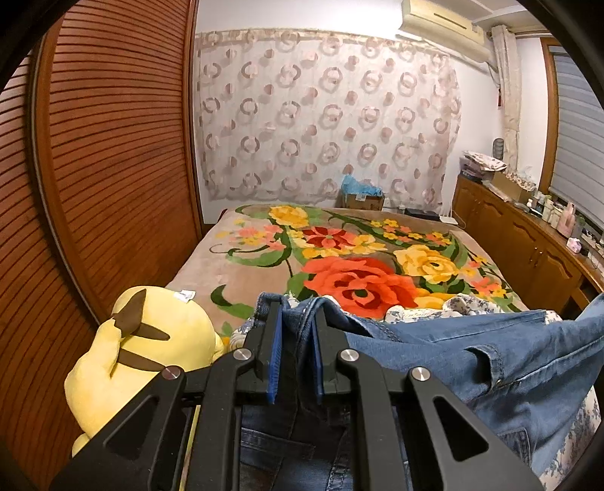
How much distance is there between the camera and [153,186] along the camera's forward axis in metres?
0.63

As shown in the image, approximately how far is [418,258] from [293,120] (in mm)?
1360

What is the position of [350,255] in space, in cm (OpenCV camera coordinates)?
(20.7, 0.9, 88.4)

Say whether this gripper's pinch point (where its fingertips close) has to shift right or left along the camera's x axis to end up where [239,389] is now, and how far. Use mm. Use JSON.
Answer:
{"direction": "left", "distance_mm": 18}

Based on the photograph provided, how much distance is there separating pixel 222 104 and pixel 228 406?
195.4 cm

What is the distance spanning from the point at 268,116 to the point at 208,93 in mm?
542

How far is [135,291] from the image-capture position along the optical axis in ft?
1.14

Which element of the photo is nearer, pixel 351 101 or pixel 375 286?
pixel 375 286

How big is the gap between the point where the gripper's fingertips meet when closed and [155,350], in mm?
315

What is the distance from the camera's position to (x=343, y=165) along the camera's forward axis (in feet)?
5.83

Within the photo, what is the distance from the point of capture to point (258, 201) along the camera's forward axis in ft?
6.35

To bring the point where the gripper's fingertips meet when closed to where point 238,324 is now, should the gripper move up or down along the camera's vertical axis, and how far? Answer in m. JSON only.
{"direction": "down", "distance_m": 0.136}

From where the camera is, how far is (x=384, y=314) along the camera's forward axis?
0.62 m

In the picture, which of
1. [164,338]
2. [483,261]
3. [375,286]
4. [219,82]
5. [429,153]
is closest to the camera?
[164,338]

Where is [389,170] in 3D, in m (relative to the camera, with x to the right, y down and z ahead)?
(0.777, -0.690, 1.761)

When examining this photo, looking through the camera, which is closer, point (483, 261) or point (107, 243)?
point (107, 243)

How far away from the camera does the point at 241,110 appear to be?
1.52 meters

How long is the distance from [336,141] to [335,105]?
0.30 meters

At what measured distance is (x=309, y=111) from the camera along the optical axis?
61.03 inches

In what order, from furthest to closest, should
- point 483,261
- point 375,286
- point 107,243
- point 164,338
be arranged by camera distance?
point 483,261, point 375,286, point 107,243, point 164,338

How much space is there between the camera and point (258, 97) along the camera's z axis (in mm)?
1472

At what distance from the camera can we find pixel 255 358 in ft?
0.24

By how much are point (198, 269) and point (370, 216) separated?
92.9cm

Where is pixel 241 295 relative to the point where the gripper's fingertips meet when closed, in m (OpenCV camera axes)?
(-0.152, 0.080, 0.486)

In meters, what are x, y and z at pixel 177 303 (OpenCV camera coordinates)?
(-0.217, 0.092, 0.376)

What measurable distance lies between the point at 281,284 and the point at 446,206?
194.7cm

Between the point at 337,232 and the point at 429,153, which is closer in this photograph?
the point at 337,232
